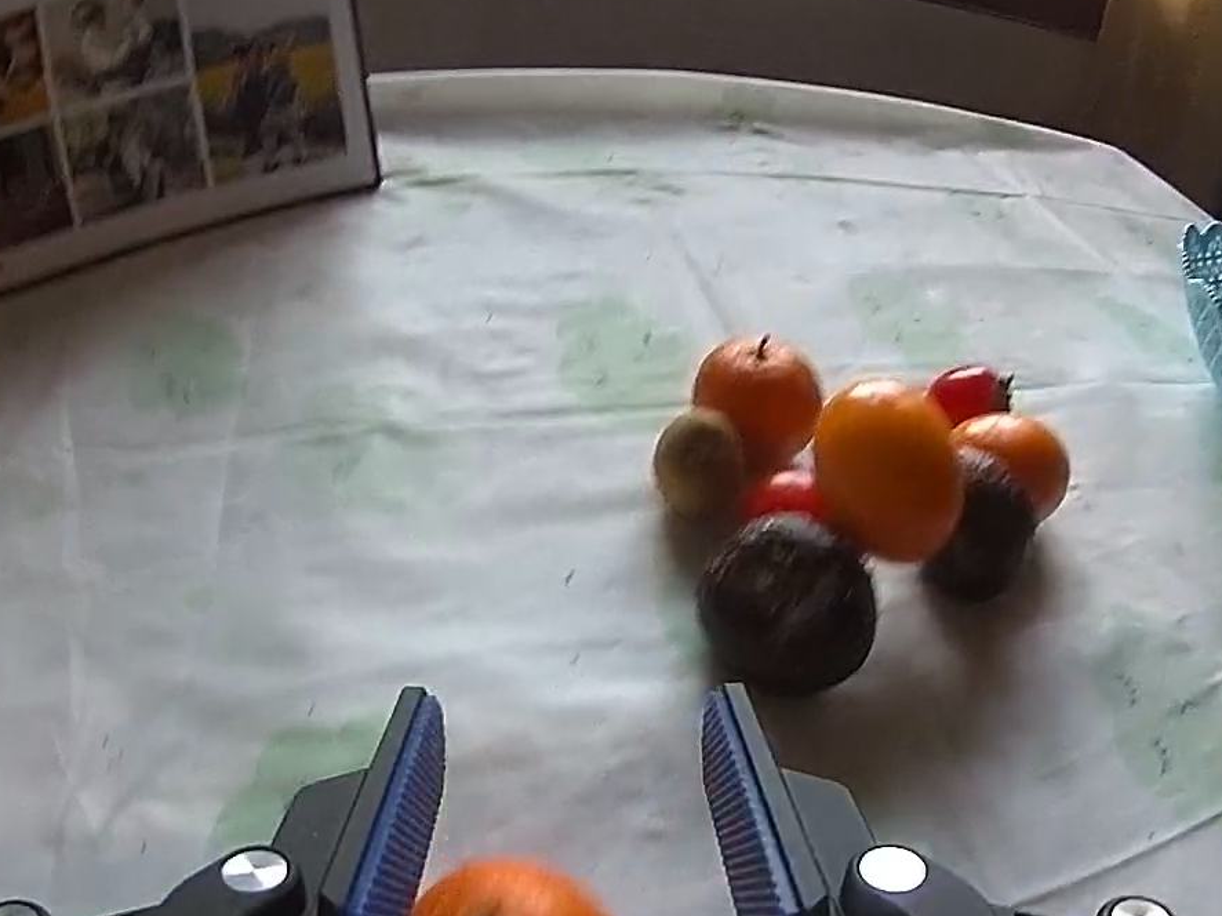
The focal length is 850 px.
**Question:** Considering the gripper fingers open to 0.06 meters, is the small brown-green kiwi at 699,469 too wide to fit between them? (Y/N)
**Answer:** N

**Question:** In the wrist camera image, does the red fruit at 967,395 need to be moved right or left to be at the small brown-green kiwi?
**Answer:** left

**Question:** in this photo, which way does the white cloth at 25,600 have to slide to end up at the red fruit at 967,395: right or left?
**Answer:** right

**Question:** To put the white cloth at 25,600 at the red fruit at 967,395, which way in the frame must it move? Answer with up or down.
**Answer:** up

